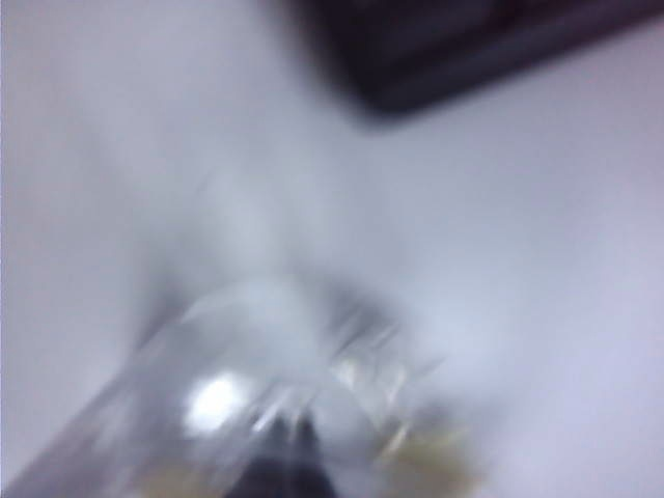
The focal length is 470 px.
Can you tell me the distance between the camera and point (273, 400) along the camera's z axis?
119 mm

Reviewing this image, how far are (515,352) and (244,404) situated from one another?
69mm

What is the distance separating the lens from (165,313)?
0.397 ft

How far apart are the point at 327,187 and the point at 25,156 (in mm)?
72

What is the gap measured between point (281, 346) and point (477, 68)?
0.079 metres

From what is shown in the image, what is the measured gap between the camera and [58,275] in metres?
0.119

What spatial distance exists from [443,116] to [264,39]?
1.70 inches

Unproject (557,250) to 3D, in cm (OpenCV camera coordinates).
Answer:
(5.2, 0.0, 11.3)

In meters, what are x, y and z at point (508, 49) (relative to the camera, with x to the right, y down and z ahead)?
(0.031, -0.037, 0.086)

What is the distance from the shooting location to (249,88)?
0.348 ft

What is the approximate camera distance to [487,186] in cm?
11.0

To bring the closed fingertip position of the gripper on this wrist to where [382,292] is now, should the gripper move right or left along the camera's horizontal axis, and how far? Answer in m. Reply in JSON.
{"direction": "right", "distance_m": 0.020}

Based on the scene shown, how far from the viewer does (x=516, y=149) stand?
107 millimetres

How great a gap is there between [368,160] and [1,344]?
108 mm

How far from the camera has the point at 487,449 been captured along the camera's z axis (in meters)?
0.128

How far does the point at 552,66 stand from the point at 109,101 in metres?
0.099

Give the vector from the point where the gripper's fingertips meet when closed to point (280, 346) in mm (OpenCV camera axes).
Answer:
(-6, -13, 27)

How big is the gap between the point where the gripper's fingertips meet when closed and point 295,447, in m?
0.030

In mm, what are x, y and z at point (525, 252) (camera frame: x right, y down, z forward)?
(44, 1, 113)

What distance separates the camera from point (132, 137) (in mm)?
110

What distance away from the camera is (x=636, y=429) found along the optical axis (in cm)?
12.4

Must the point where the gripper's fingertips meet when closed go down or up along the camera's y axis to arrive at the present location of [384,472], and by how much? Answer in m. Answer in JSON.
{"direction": "down", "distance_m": 0.022}
